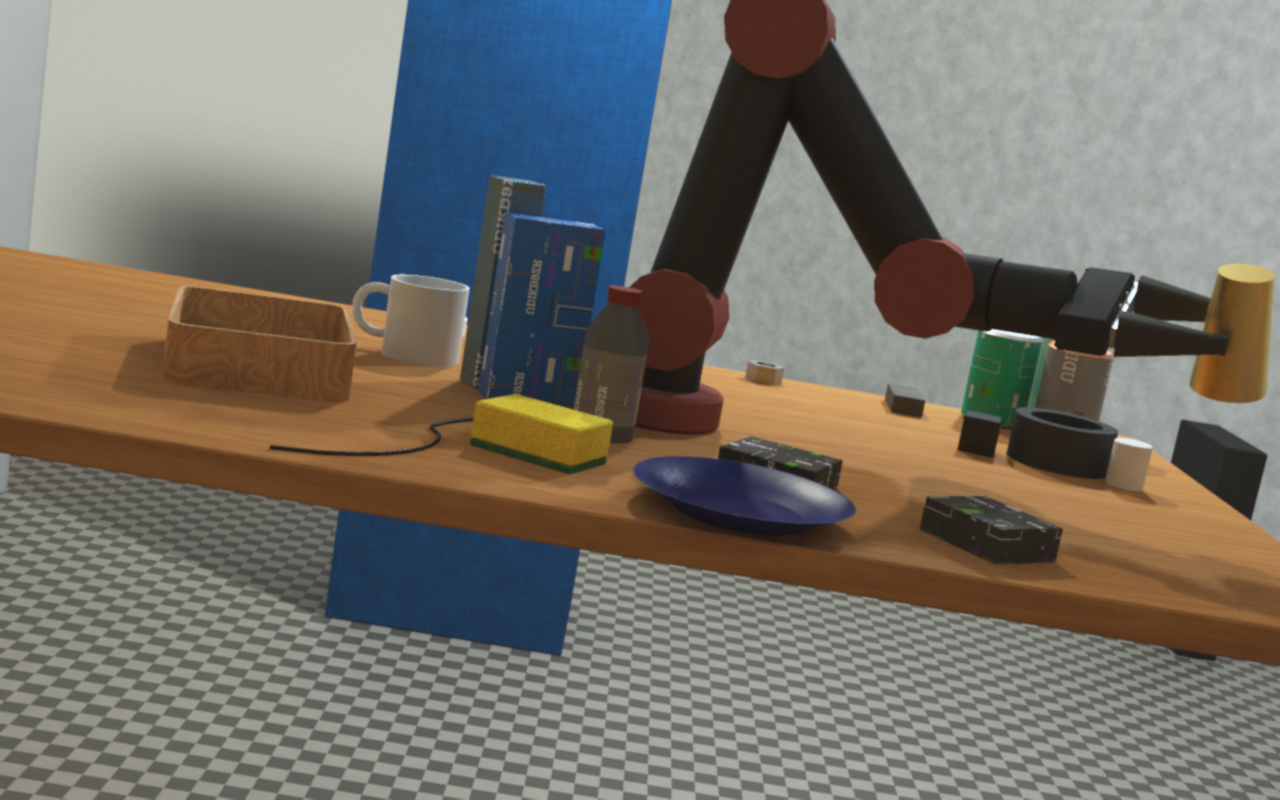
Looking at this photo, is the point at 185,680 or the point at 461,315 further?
the point at 185,680

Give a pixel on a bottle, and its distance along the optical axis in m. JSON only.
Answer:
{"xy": [614, 363], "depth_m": 1.369}

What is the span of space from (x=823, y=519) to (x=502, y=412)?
0.28 meters

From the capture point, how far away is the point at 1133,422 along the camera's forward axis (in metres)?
5.06

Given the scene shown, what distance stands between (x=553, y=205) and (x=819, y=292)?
321.1 centimetres

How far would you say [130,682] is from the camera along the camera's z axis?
2.59 m

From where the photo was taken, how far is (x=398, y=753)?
249.8cm

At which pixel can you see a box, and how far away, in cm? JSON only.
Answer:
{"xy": [991, 529], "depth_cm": 120.0}

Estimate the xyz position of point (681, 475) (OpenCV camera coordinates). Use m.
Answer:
(0.034, 0.061, 1.260)

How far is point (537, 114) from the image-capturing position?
9.313 ft

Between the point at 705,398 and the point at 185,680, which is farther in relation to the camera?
the point at 185,680

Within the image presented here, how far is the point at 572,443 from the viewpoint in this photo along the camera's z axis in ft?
4.08

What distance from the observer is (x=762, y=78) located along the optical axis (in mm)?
1417

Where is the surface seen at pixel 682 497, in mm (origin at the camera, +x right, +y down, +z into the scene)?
(34, 77, 1222)

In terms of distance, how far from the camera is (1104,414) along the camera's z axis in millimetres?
5133

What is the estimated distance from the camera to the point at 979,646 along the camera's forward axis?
139.57 inches

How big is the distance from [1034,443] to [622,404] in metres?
0.48

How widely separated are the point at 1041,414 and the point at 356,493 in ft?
2.72

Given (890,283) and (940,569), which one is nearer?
(940,569)
